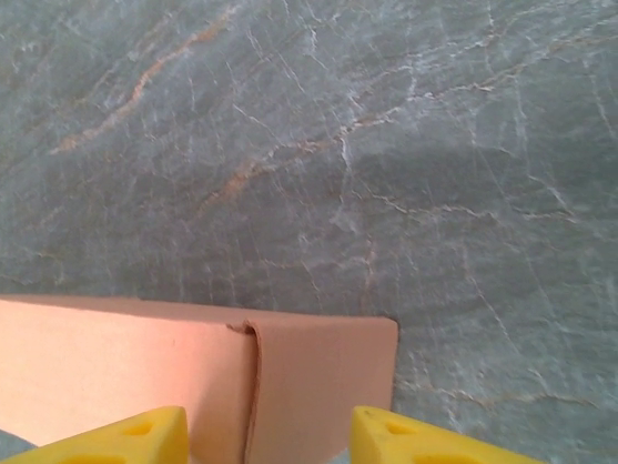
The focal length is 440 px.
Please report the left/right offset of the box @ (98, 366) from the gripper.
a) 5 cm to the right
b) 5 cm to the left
b
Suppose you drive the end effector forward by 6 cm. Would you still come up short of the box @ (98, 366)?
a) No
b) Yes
a
